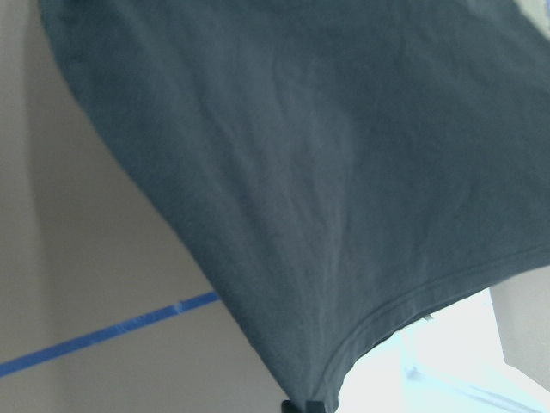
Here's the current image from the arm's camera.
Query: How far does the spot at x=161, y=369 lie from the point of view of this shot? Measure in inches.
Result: Close to 13.7 inches.
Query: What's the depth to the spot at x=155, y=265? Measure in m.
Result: 0.350 meters.
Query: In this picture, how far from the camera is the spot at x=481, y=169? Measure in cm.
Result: Depth: 40.1 centimeters.
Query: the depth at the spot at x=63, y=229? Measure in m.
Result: The spot at x=63, y=229 sits about 0.323 meters away.
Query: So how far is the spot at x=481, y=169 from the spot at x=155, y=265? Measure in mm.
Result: Approximately 329 millimeters.
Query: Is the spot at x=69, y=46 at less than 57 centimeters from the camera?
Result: yes
